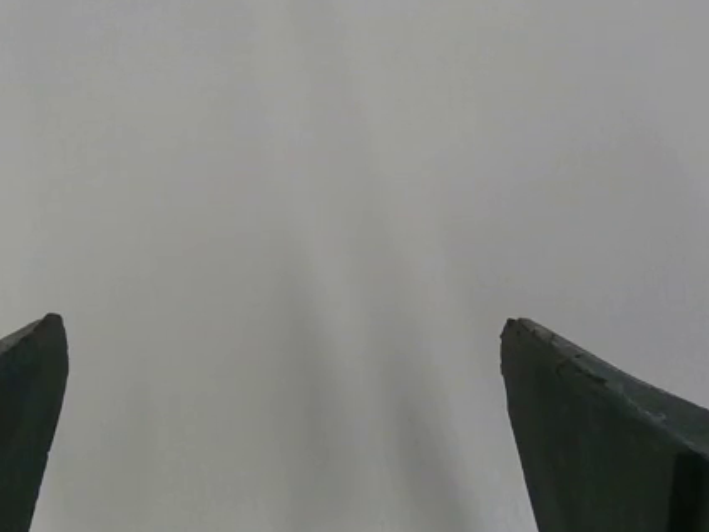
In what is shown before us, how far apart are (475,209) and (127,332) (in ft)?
0.497

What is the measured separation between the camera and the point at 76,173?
32.4 centimetres

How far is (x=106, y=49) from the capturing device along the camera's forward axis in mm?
343

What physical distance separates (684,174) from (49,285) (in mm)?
266

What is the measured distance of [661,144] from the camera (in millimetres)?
294

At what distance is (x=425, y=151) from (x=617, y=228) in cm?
8.2

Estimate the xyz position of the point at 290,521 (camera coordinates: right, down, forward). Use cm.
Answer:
(-2.4, 9.3, 26.7)

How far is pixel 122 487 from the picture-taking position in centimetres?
27.8

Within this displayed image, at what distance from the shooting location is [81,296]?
0.304 meters

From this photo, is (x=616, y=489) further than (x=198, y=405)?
No

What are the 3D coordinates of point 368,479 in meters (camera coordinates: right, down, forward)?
(0.005, 0.078, 0.268)

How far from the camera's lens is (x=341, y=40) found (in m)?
0.328

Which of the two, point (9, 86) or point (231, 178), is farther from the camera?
point (9, 86)

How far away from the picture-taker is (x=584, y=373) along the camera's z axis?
11.4 cm

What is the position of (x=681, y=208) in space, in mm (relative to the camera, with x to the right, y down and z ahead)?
(125, -22, 285)

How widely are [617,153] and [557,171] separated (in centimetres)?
2.5

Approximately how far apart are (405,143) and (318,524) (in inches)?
6.14

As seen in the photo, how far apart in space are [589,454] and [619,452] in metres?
0.010

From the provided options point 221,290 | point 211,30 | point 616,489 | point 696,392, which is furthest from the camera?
point 211,30

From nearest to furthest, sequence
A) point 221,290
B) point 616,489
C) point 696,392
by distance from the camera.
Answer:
1. point 616,489
2. point 696,392
3. point 221,290

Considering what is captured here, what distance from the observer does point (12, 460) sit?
11.7 cm

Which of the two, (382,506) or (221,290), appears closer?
(382,506)

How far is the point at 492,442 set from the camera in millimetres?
267
